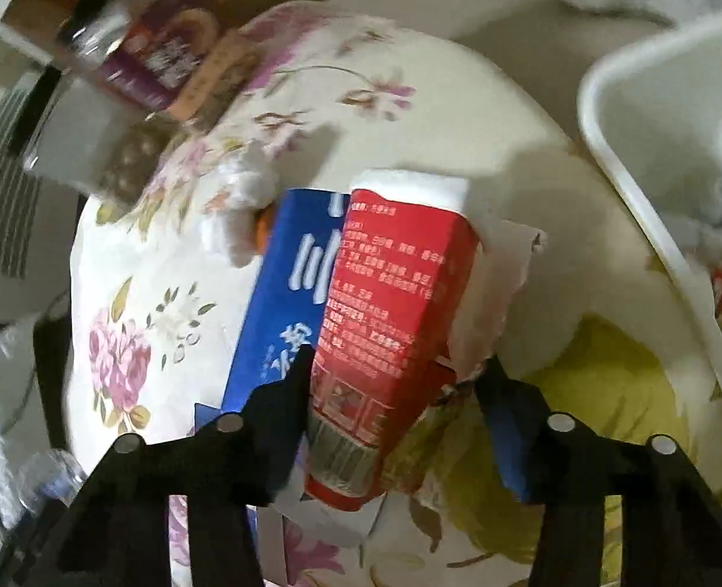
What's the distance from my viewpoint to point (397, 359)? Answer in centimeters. 8.7 centimeters
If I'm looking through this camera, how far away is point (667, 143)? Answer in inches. 6.9 inches
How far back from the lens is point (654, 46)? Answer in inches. 4.2 inches
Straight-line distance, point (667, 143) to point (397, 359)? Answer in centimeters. 25.9 centimeters
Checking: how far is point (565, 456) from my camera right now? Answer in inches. 2.6 inches
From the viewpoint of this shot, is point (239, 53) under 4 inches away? nope
